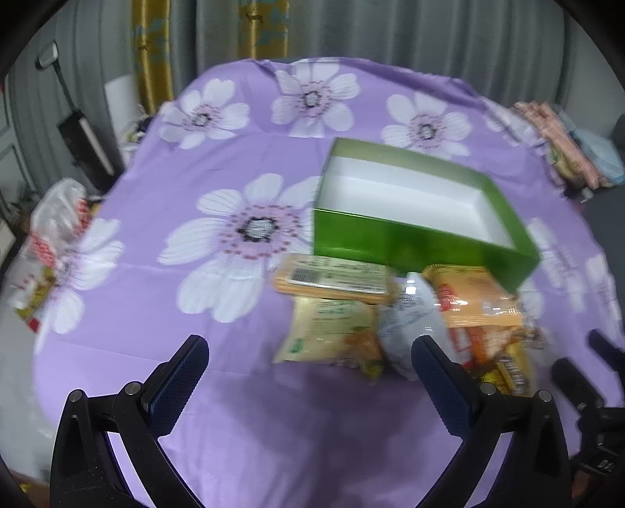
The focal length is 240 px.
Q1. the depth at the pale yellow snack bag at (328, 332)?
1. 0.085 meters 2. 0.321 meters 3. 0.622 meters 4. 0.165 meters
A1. 4

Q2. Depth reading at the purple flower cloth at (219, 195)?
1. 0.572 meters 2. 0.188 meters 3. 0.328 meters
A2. 3

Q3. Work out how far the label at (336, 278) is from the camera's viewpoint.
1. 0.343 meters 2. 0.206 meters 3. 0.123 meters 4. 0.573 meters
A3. 2

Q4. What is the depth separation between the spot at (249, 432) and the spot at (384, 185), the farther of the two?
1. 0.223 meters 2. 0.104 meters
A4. 1

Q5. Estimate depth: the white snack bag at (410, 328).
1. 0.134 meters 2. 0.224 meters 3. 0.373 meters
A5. 1

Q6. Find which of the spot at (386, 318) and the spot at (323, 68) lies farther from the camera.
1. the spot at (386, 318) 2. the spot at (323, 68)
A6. 2

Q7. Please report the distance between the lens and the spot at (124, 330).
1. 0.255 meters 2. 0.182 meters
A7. 2

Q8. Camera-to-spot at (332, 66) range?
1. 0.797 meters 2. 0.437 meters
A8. 2

